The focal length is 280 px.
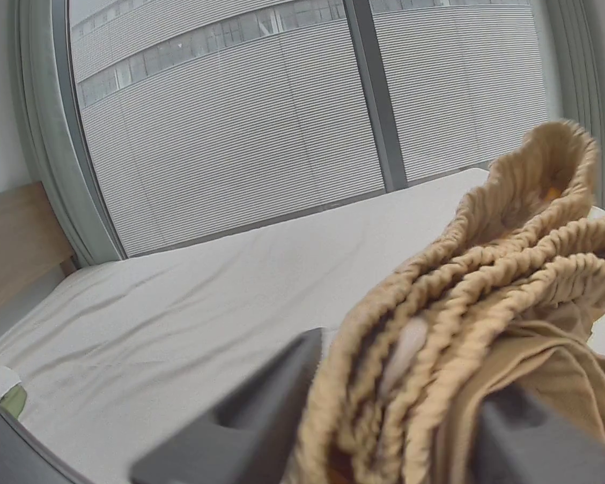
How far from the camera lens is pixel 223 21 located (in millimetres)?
920

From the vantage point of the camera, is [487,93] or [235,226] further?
[235,226]

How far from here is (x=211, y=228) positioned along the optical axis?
50.10 inches

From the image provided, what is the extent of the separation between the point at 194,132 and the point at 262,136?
29.7 centimetres

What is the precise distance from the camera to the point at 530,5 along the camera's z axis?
2.004ft

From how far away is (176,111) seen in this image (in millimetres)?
1094

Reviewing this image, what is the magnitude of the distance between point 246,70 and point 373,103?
1.767 ft

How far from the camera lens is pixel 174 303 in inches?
28.61

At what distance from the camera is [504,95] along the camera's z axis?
84.1 cm

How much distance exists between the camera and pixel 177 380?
0.458 m

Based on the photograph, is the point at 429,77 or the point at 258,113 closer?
the point at 429,77

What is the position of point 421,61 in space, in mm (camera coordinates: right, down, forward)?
(437, -697, 858)

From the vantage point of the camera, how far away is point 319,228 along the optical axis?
929 millimetres

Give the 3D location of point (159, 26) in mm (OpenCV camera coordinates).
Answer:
(-661, -841, 922)

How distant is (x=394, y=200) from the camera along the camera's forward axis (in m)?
0.949

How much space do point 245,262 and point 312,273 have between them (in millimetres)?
262

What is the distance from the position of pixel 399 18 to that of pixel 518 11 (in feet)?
1.835

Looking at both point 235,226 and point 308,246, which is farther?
point 235,226

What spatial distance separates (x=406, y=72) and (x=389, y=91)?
0.115 meters

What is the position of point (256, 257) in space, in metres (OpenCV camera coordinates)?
(-0.140, 0.047, 0.859)

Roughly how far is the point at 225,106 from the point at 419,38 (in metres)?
0.840
